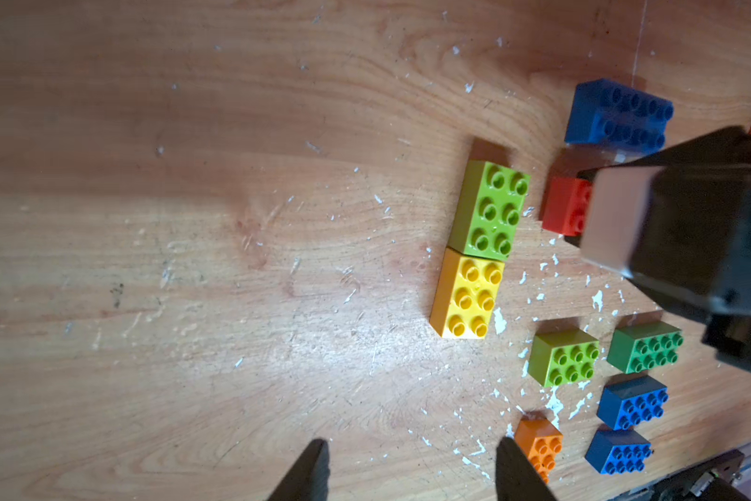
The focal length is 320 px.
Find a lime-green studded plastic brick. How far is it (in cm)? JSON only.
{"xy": [490, 204], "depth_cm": 17.3}
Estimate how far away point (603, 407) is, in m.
0.303
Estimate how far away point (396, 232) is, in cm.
18.3
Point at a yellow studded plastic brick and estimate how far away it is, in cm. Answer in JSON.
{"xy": [471, 276], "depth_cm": 18.5}
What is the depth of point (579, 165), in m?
0.217
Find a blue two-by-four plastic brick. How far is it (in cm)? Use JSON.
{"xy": [619, 117], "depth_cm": 19.1}
